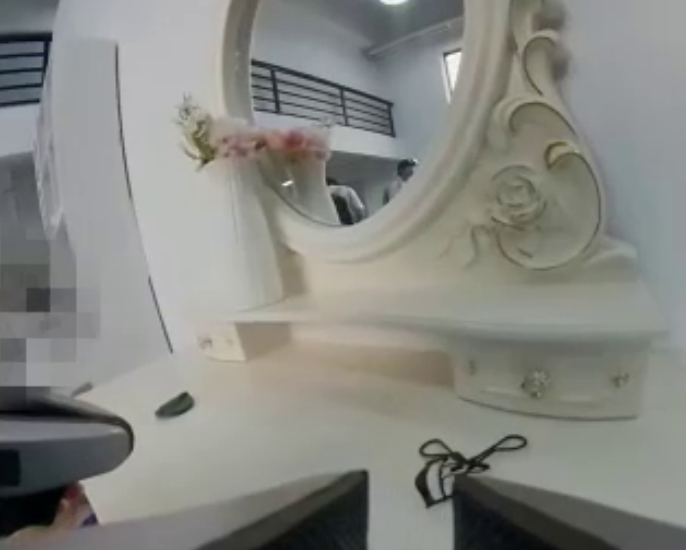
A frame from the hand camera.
How much is the distance from the surface at (468, 363) to the surface at (527, 369) in cm? Digits only.
=> 5.8
How much is the distance from the surface at (564, 424) to the surface at (285, 444) in cm? Digits only.
=> 25.8
How much is the distance from the surface at (121, 304) to the surface at (239, 474) in cm? Digits only.
=> 113.3
Need depth of the surface at (123, 413) from the camera. Use cm. Digits only.
=> 45.1
Estimate how far from the lens the surface at (564, 424) is. Use cm. Digits only.
=> 21.3
How far is the surface at (527, 369) from me, looking through this camera in cm? Digits only.
=> 23.2
Distance of the surface at (285, 444) from the lens in cm? Digits only.
=> 29.7
Guess how far the surface at (468, 363) is from the lens. Use cm. Digits only.
=> 27.8
